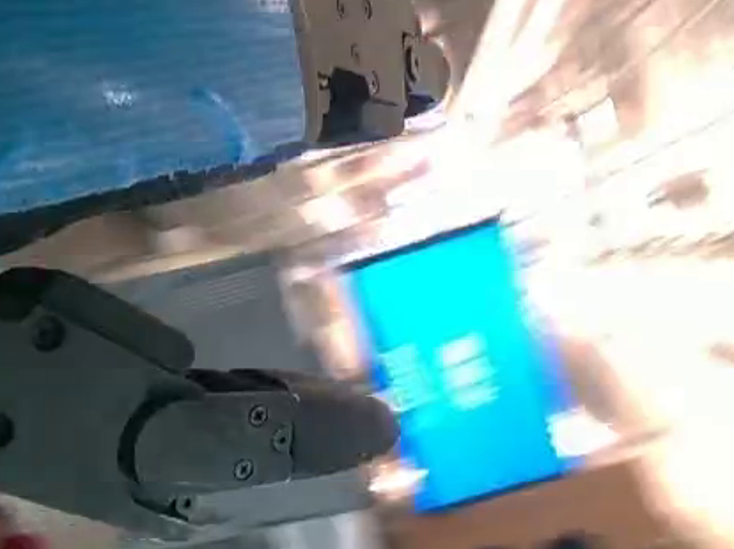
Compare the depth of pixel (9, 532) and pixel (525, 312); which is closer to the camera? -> pixel (9, 532)
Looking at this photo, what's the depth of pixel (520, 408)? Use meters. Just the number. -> 1.44
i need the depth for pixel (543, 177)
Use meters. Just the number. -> 4.75
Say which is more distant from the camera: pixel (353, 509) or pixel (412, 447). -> pixel (412, 447)
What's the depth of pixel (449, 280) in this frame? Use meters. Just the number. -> 1.42
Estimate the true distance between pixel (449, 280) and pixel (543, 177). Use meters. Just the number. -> 3.54
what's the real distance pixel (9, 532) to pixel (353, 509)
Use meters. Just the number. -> 1.04
